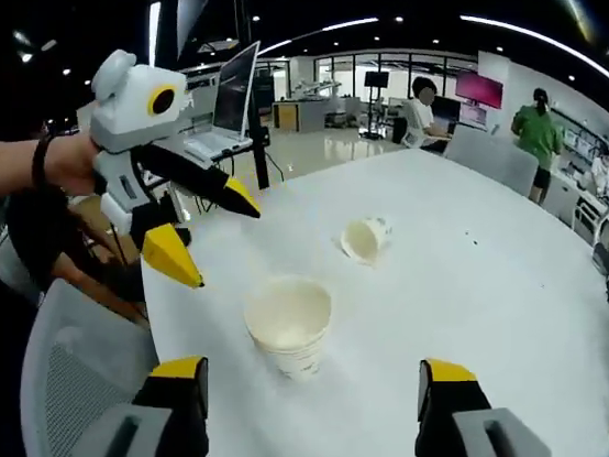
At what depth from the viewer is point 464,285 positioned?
314mm

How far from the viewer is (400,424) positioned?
162mm

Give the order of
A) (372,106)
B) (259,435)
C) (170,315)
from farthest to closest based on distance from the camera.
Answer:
1. (372,106)
2. (170,315)
3. (259,435)

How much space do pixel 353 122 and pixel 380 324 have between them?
5165 millimetres

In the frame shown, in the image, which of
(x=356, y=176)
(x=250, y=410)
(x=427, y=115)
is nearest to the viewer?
(x=250, y=410)

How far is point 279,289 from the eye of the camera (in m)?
0.208

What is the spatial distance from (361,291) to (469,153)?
0.946m

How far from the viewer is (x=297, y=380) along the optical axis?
0.714 feet

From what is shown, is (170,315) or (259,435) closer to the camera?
(259,435)

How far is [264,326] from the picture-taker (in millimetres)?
175

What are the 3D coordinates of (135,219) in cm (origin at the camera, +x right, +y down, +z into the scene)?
(-10.5, -0.8, 11.6)

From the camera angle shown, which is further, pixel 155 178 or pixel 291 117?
pixel 291 117

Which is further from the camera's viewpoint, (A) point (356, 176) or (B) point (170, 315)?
(A) point (356, 176)

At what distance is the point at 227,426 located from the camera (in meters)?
0.171

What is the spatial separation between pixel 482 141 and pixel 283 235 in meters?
0.996

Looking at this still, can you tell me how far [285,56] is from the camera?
4802 mm

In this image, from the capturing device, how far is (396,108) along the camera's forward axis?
3.718 meters

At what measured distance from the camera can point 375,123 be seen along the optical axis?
14.020ft

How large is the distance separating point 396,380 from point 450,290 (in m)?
0.183

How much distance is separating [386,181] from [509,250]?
1.349 ft

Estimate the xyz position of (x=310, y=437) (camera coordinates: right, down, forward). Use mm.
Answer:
(4, 211, 163)

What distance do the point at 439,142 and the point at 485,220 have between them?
1.697m

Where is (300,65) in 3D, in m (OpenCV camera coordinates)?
(-0.136, -4.242, 4.895)
